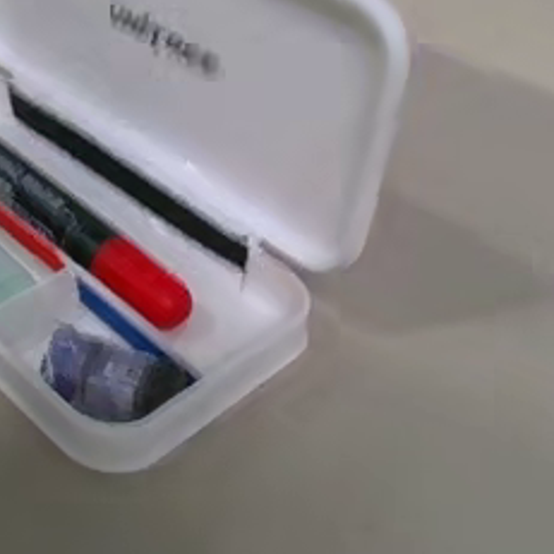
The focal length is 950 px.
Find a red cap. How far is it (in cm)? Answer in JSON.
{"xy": [121, 265], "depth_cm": 29.8}
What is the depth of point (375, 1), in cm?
25.7
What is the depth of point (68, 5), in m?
0.349
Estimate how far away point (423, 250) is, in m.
0.328
